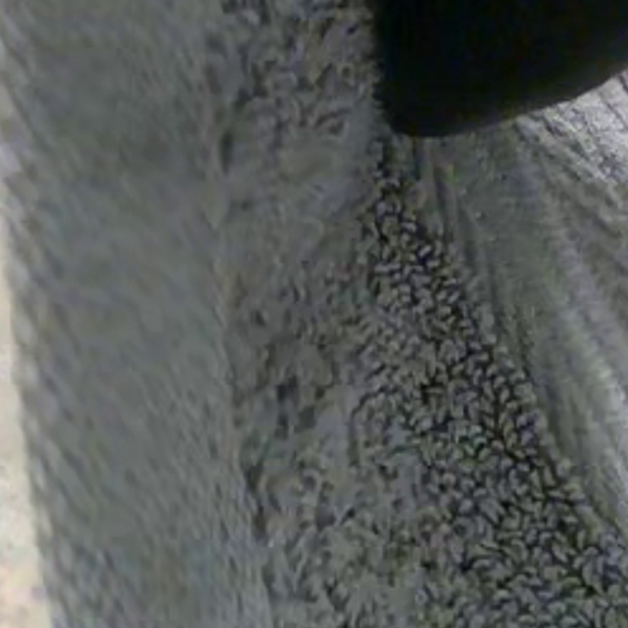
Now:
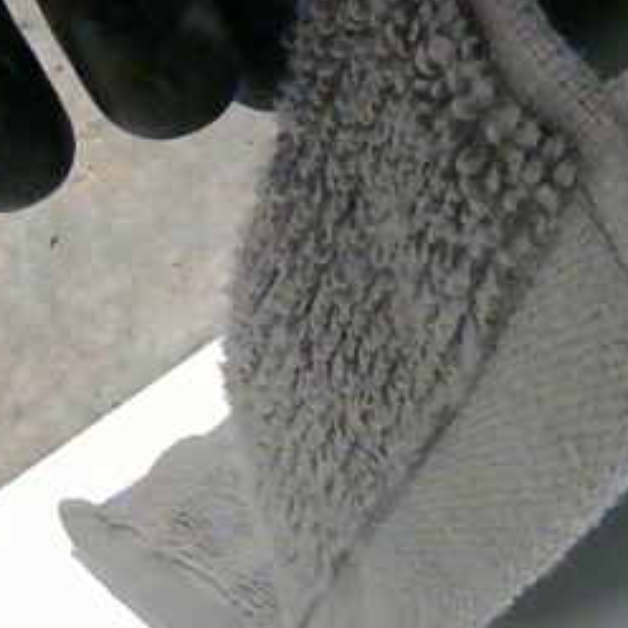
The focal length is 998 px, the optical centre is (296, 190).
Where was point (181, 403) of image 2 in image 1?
out of view
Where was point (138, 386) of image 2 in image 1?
out of view
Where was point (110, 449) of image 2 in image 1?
out of view
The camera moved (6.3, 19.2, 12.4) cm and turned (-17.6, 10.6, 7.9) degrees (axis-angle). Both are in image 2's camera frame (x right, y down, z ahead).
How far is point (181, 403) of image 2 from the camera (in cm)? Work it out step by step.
Same point in image 1: out of view, so can't triangulate
Depth ~ 52.5 cm
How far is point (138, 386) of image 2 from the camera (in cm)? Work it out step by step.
Same point in image 1: out of view, so can't triangulate
Depth ~ 57.2 cm
